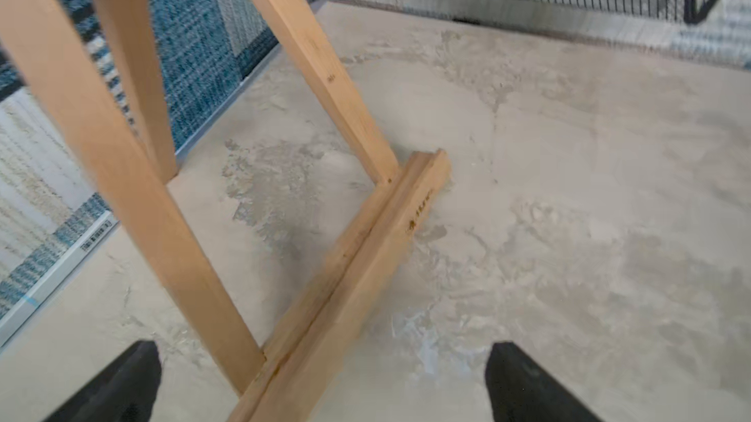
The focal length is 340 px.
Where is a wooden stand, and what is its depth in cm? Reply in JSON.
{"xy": [335, 300], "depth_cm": 17.7}
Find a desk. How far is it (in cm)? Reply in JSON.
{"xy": [569, 184], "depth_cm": 26.6}
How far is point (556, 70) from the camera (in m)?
0.349
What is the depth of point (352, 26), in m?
0.440
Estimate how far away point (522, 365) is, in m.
0.081
